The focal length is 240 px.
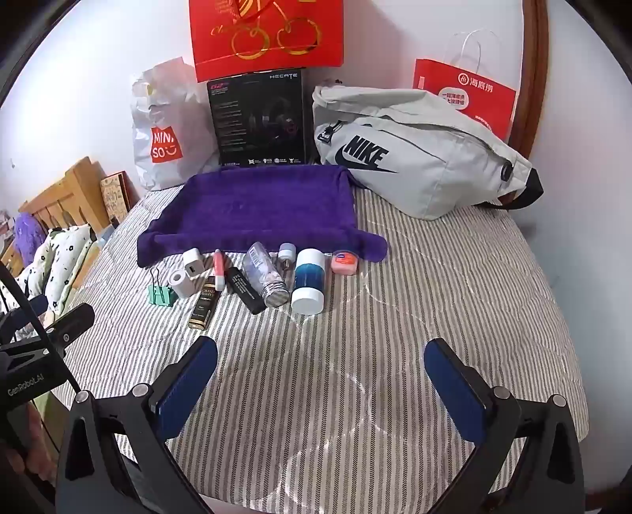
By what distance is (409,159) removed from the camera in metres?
0.334

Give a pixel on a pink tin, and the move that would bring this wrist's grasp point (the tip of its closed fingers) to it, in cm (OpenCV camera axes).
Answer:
(344, 261), offset (2.8, -4.5, 17.7)

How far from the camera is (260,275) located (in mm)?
280

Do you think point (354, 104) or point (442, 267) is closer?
point (442, 267)

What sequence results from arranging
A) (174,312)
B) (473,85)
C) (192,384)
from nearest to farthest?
(192,384)
(174,312)
(473,85)

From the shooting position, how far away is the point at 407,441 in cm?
17.6

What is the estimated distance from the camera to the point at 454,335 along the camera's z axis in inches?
9.77

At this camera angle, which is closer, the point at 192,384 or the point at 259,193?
the point at 192,384

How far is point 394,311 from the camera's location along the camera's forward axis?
0.908 feet

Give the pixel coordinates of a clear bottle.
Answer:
(266,278)

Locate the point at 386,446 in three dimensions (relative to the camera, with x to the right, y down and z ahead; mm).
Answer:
(61, 165, 176)

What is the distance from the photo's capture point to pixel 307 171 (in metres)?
0.451

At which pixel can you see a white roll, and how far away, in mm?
(179, 282), 276 mm

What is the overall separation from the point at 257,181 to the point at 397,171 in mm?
273

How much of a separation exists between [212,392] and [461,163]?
1.409 ft

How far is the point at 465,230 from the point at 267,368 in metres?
0.386

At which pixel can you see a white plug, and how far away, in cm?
(194, 266), 31.0 cm

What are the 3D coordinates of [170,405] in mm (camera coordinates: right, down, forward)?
(-50, 46, 60)

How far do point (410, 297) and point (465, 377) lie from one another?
0.227 m

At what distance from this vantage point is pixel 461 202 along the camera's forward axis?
0.358m

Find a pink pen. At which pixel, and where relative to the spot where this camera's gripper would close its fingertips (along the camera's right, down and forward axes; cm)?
(219, 269), offset (-13.3, -3.6, 16.7)

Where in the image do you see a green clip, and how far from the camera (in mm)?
[162, 294], 281 mm

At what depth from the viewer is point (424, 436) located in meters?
0.178
